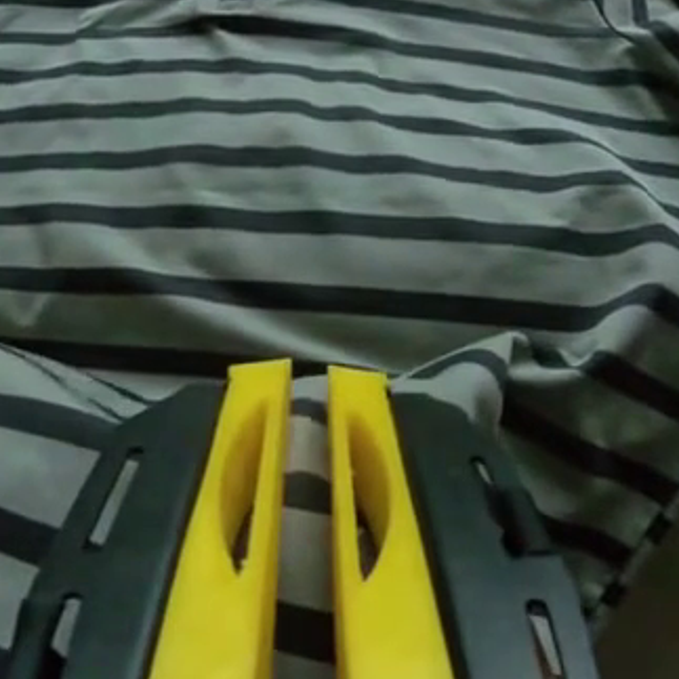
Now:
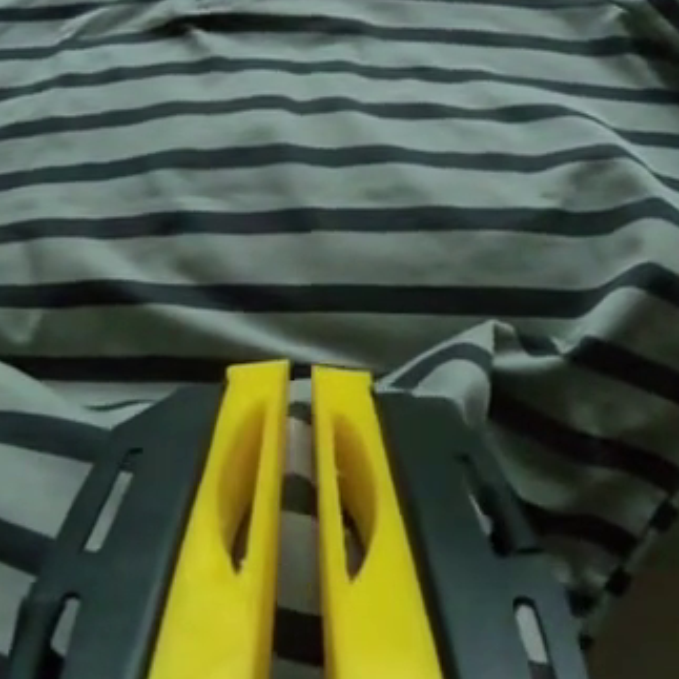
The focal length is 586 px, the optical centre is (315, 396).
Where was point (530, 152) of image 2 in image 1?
[542, 173]
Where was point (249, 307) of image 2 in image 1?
[264, 304]
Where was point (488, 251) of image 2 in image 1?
[501, 264]
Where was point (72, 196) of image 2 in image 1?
[85, 183]
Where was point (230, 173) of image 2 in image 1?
[249, 171]
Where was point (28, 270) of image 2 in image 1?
[36, 253]
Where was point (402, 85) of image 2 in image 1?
[419, 99]
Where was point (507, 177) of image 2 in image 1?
[519, 195]
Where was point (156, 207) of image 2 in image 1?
[173, 199]
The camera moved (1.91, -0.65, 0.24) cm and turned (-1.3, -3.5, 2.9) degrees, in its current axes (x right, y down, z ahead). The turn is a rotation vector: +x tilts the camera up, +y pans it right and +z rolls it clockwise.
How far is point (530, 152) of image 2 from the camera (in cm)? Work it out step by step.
Same point in image 1: (542, 173)
Lens distortion: too large to triangulate
Estimated depth ≈ 24.1 cm
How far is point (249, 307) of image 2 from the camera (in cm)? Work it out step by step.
Same point in image 1: (264, 304)
Lens distortion: small
With the camera's turn undone = (264, 304) rotated by (1.3, 3.5, -2.9) degrees = (295, 292)
Parallax in x = 295 - 249 = 46 px
Pixels from centre = 295 - 315 = -20 px
Depth = (focal length · move right - pixels from centre · move ahead) / parallax = (586 · 1.91 - (-20) · 0.24) / 46 = (1119.26 - (-4.8)) / 46 = 1124.06 / 46 = 24.4 cm
